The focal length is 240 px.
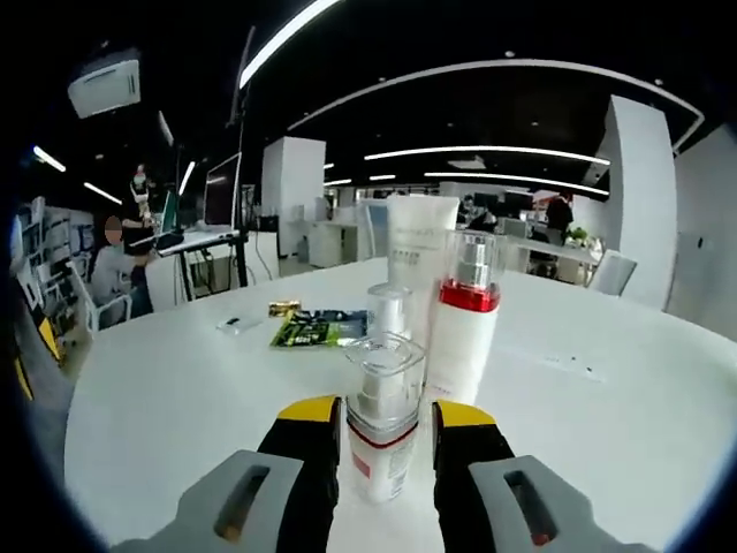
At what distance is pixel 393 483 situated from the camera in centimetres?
10.9

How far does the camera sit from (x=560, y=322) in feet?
1.29

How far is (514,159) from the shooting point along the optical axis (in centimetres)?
426.8

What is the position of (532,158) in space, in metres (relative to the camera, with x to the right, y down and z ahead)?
(3.131, -2.758, 3.887)

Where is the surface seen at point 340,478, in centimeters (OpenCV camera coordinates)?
(-3.2, 13.7, 13.5)

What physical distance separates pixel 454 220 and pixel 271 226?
4.74 meters

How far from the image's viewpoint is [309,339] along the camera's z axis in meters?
0.32

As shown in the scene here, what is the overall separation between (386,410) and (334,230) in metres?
3.74

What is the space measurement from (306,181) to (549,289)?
4.63 metres

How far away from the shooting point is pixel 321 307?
0.45m

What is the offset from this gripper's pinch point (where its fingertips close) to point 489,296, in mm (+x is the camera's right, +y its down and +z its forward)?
(54, -51, 12)

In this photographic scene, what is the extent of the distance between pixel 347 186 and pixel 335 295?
5.42 meters

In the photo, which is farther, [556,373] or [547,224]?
[547,224]

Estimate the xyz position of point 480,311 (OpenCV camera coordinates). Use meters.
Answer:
(0.058, 0.014, 0.138)

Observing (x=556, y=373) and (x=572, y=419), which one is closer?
(x=572, y=419)

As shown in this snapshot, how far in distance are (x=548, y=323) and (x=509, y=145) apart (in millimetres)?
4808

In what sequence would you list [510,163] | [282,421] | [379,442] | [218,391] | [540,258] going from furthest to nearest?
[510,163]
[540,258]
[218,391]
[379,442]
[282,421]

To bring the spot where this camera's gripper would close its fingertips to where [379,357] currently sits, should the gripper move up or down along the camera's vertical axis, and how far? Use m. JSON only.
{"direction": "up", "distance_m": 0.029}

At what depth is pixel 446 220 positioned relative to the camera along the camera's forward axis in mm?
159

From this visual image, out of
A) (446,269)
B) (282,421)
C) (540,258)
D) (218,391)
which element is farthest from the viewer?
(540,258)

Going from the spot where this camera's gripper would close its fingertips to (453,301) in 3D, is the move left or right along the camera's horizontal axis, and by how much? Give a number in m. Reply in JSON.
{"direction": "right", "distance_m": 0.032}

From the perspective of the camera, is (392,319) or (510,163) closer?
(392,319)

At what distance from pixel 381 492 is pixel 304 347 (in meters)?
0.23

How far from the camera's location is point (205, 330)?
325mm

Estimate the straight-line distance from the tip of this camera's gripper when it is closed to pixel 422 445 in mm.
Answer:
83

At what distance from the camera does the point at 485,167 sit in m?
4.76

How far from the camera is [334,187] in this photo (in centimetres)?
516.4
